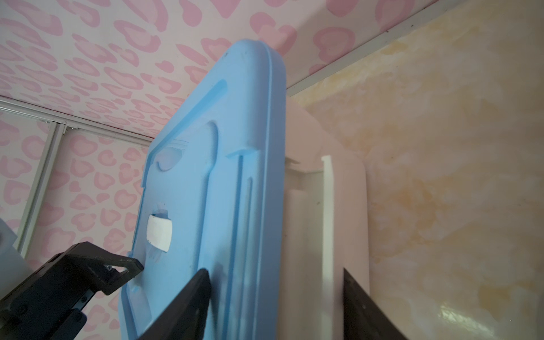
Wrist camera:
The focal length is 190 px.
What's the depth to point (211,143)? Approximately 4.7 inches
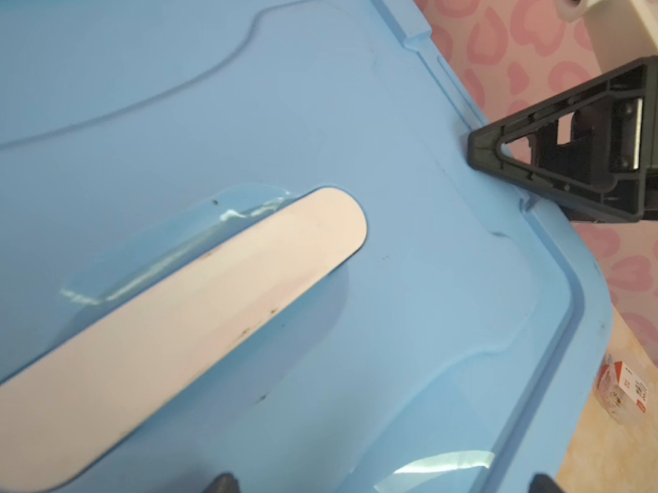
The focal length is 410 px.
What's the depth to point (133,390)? Approximately 3.9 inches
